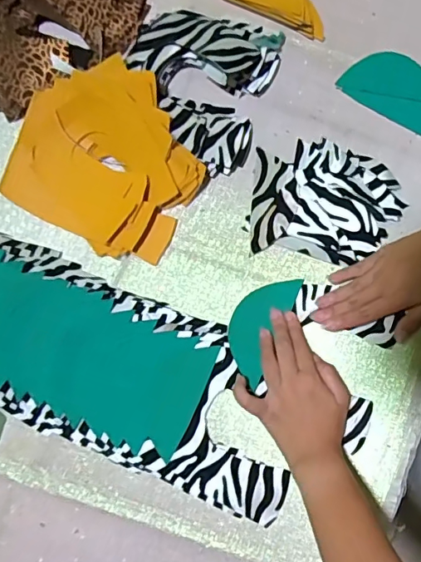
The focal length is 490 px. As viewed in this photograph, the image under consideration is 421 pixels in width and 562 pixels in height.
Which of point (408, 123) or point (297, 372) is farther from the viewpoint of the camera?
point (408, 123)

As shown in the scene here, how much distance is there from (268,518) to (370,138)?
1.315ft

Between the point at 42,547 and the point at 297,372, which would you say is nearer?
the point at 297,372

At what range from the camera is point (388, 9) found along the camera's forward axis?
524 millimetres

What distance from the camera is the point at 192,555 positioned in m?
0.478

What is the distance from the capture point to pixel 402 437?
1.484ft

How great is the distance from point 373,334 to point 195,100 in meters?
0.324

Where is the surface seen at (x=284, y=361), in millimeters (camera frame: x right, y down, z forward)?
(74, 75, 456)

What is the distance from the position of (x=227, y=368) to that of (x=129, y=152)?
244 mm

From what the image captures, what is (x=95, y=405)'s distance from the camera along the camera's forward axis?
509mm

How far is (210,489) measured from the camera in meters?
0.479

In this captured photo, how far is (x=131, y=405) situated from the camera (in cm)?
50.3

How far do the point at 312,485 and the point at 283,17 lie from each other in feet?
1.575

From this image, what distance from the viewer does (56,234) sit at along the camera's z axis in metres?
0.563

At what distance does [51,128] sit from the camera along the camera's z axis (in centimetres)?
54.6

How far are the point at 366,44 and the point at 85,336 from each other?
1.428 feet

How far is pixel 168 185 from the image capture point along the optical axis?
0.521 meters

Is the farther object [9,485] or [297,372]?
[9,485]

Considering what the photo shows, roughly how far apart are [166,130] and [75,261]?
16.5cm

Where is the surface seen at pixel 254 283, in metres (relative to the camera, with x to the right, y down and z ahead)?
(0.051, 0.003, 0.509)

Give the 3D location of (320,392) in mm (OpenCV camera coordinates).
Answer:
(105, 104, 443)
